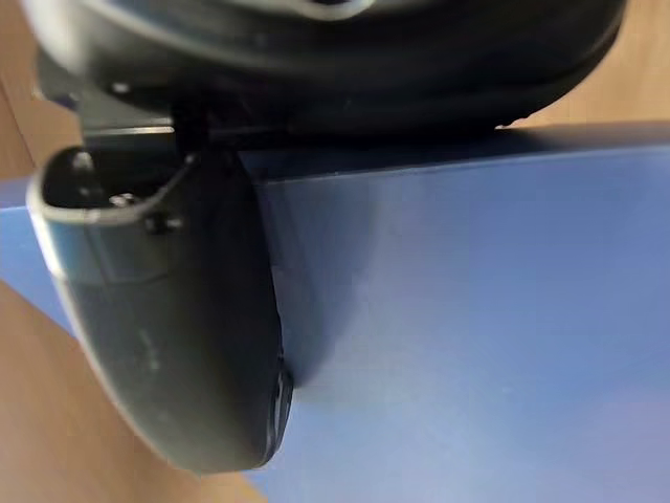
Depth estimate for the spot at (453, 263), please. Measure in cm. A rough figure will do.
About 7 cm.
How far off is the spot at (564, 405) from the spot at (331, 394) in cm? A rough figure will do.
About 7 cm.
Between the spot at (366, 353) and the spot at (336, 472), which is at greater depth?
The spot at (336, 472).
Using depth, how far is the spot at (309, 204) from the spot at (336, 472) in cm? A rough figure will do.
About 10 cm.
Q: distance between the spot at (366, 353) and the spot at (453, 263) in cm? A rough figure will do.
About 3 cm.
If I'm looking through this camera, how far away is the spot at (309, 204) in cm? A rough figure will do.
About 6 cm.
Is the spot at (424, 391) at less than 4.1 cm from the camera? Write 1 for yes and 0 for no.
0
